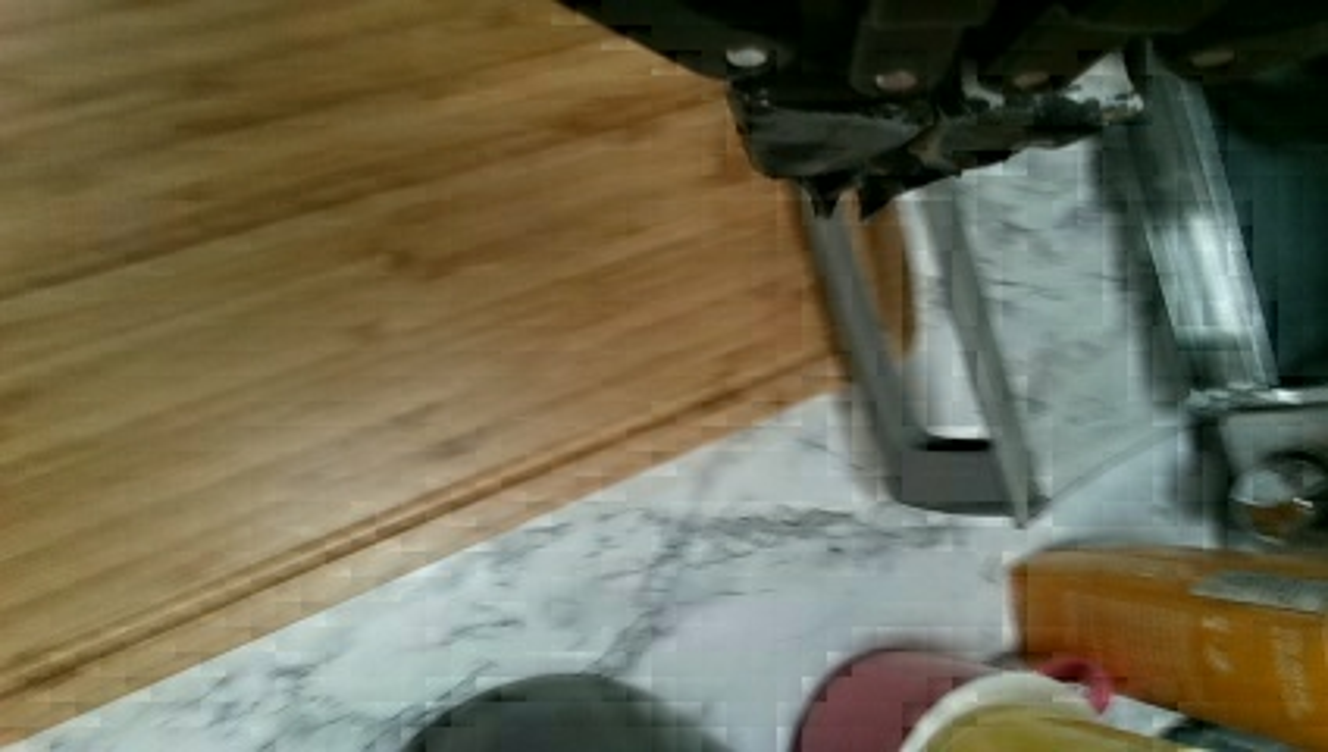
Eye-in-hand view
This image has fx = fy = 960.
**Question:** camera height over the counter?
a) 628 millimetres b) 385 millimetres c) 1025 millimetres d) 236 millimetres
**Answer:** b)

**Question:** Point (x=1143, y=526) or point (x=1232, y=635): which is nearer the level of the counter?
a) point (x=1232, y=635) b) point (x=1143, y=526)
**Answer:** b)

